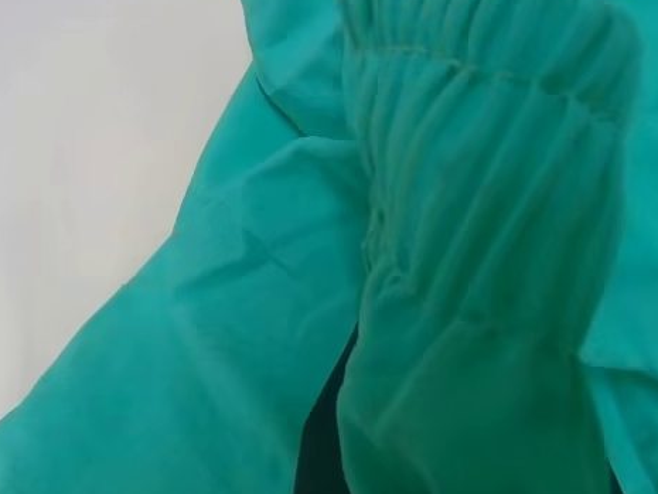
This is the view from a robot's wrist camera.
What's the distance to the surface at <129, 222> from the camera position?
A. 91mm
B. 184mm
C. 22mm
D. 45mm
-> B.
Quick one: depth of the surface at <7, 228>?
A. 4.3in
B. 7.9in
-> B.
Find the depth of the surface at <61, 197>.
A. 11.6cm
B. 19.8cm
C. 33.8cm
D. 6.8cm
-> B.
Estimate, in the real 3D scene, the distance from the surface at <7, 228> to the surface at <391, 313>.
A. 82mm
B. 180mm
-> B.
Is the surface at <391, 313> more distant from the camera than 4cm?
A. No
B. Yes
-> B.
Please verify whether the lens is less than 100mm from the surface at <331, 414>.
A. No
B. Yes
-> B.
